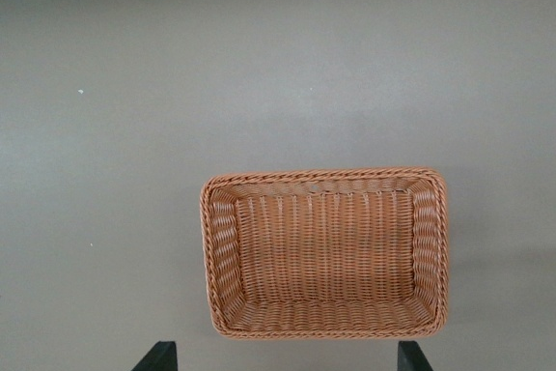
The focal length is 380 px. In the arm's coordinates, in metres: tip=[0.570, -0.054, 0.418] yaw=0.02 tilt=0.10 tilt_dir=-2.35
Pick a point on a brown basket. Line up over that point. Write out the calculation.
Brown basket: at (324, 324)
Where the gripper would land: (324, 206)
Error right in the picture ≈ 0.001 m
Error up in the picture ≈ -0.168 m
Picture right, in the arm's axes = (cos(yaw), sin(yaw)) = (cos(0.02), sin(0.02)) = (1.000, 0.020)
Picture up, in the arm's axes = (-sin(yaw), cos(yaw)) = (-0.020, 1.000)
Move = error right * picture right + error up * picture up = 0.001 * (1.000, 0.020) + (-0.168) * (-0.020, 1.000) = (0.004, -0.168) m
New position = tip + move = (0.570, -0.054) + (0.004, -0.168) = (0.574, -0.222) m
Distance to move = sqrt(0.004^2 + (-0.168)^2) = 0.168 m
Lined up already (within 0.02 m)? 0.168 >= 0.02, so no
